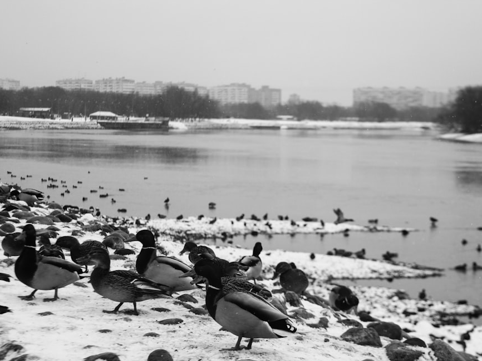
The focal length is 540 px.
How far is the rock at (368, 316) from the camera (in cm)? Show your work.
Opposite edges: (356, 314), (379, 321)
Physical size: about 37.4 cm
Apparent size = sqrt((379 - 356)^2 + (321 - 314)^2) = 24 px
Depth = focal length * physical size / apparent size = 540 * 37.4 / 24 = 841.5 cm
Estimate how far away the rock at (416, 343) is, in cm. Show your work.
Opposite edges: (403, 341), (426, 344)
Physical size: about 26.8 cm
Apparent size = sqrt((426 - 403)^2 + (344 - 341)^2) = 23 px
Depth = focal length * physical size / apparent size = 540 * 26.8 / 23 = 629.2 cm
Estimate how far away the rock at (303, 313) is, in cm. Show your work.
Opposite edges: (290, 310), (315, 317)
Physical size: about 33.7 cm
Apparent size = sqrt((315 - 290)^2 + (317 - 310)^2) = 26 px
Depth = focal length * physical size / apparent size = 540 * 33.7 / 26 = 699.9 cm
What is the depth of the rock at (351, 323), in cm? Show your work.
Opposite edges: (337, 321), (362, 325)
Physical size: about 34.2 cm
Apparent size = sqrt((362 - 337)^2 + (325 - 321)^2) = 25 px
Depth = focal length * physical size / apparent size = 540 * 34.2 / 25 = 738.7 cm
